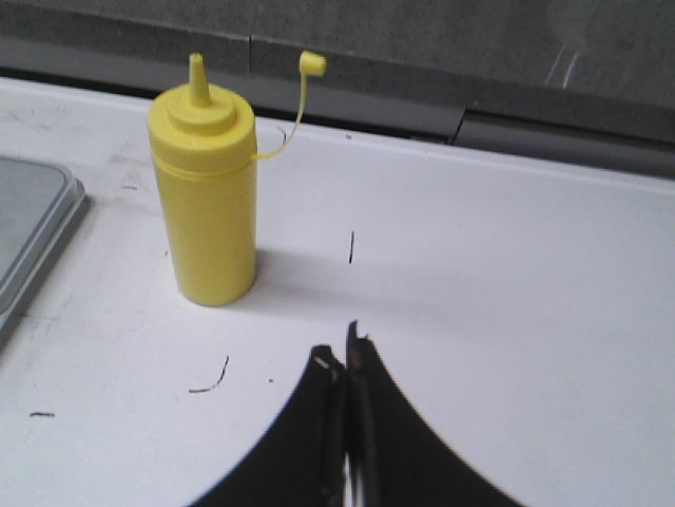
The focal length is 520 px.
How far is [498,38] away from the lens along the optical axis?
55.1 cm

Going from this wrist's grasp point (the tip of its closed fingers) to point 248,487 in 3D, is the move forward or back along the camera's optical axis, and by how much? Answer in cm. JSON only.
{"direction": "back", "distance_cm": 5.2}

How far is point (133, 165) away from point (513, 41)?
0.406m

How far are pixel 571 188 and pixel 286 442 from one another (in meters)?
0.553

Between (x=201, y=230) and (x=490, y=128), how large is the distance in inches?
14.20

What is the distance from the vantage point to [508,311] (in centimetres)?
44.3

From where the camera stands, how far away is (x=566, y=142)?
568 millimetres

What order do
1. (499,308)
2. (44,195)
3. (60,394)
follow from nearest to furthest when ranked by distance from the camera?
(60,394) < (44,195) < (499,308)

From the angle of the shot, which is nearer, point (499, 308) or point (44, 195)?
point (44, 195)

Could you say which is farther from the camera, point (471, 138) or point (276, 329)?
point (471, 138)

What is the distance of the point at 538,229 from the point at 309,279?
9.30 inches

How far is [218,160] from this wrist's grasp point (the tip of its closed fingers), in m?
0.203

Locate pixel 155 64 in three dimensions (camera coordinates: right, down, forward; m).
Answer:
(-0.182, -0.179, 0.534)

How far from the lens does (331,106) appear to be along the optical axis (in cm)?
56.0

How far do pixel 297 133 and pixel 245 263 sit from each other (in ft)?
0.709

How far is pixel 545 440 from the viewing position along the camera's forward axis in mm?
372

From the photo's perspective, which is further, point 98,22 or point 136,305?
point 98,22

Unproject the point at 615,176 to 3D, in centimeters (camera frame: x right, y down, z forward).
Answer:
(30.9, -7.1, 57.6)

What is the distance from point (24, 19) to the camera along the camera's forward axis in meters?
0.493

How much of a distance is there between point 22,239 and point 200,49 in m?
0.240

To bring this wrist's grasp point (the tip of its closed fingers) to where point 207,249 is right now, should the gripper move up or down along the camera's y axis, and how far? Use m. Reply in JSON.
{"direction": "up", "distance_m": 0.026}

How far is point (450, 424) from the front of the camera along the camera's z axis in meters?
0.372

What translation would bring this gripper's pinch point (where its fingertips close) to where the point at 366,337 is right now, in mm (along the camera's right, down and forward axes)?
(22, 44, 293)

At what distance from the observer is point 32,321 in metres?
0.378

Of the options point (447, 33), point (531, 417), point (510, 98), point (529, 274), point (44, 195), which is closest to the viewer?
point (531, 417)

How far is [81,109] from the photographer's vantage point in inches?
21.02

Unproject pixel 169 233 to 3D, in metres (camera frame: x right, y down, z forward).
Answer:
(-0.112, -0.005, 0.353)
